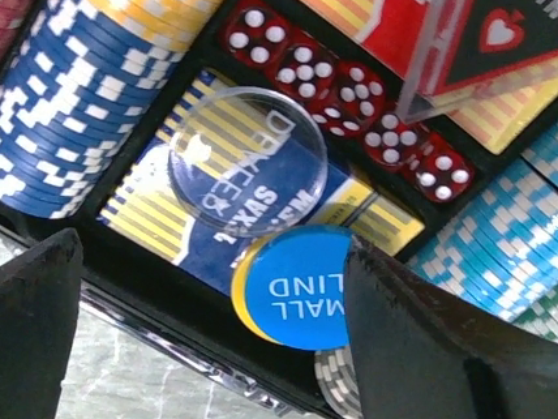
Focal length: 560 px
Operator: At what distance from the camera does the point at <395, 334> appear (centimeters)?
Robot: Approximately 10.2cm.
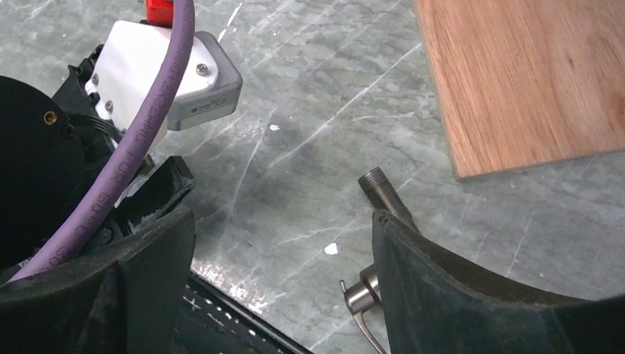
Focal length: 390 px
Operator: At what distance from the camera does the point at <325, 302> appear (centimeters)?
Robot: Approximately 29.1cm.
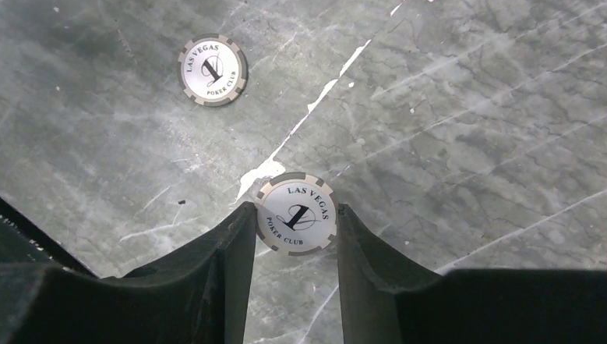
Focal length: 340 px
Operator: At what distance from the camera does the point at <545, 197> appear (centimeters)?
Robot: Approximately 18.5cm.
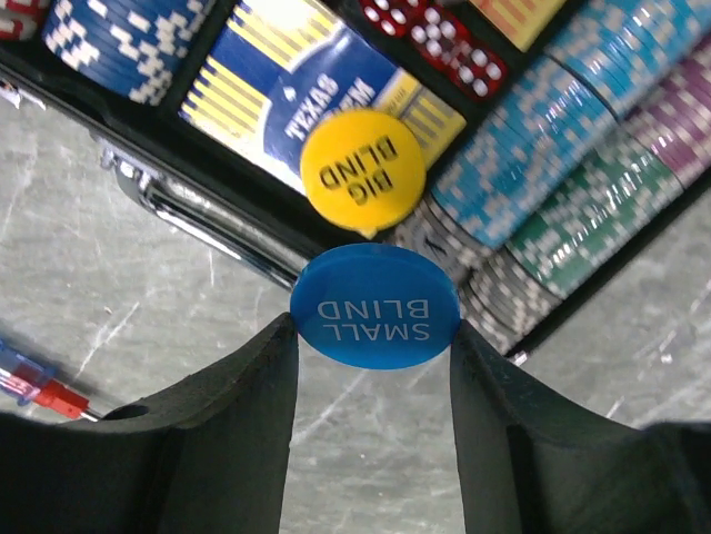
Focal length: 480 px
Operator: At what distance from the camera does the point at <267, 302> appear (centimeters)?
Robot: Approximately 26.6cm.
